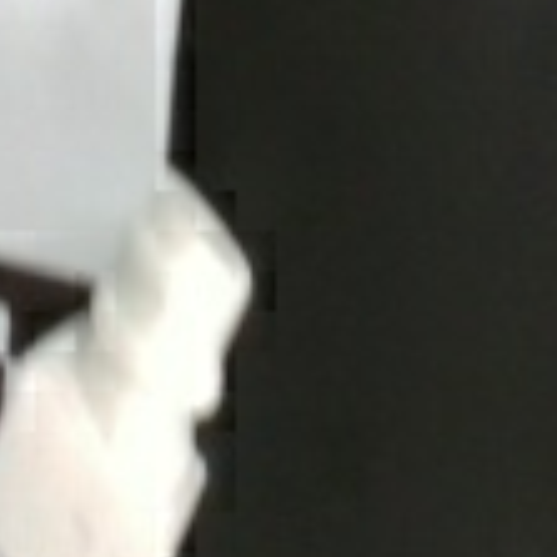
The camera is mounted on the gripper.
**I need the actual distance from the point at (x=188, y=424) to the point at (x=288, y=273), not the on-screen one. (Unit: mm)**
around 32 millimetres

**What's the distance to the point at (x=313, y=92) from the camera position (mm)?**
around 152 millimetres

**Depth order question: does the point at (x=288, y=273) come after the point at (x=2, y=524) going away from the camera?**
yes

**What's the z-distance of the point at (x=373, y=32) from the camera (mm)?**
around 150 millimetres

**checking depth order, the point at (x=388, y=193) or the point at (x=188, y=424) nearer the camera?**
the point at (x=188, y=424)

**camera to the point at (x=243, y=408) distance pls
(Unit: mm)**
around 158 millimetres

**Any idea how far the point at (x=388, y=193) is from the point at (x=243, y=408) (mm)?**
around 37 millimetres

